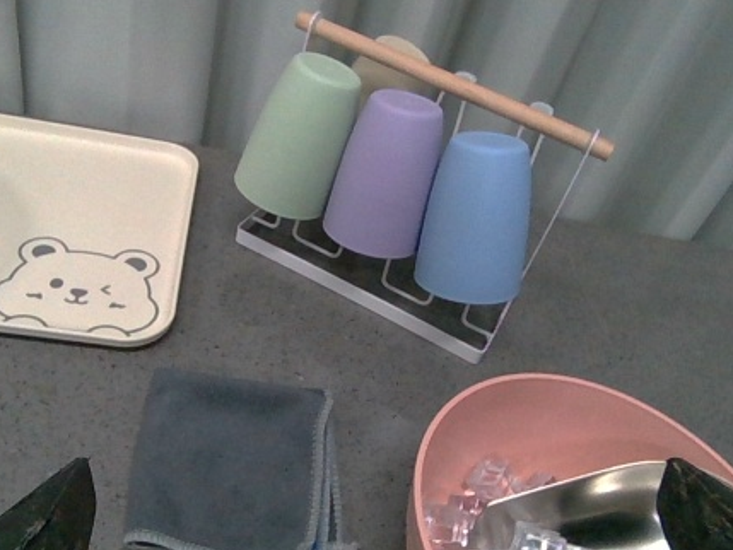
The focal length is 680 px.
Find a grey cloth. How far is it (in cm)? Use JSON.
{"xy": [231, 484], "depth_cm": 40.2}
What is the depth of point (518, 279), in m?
0.49
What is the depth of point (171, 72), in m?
0.65
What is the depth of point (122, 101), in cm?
66.8
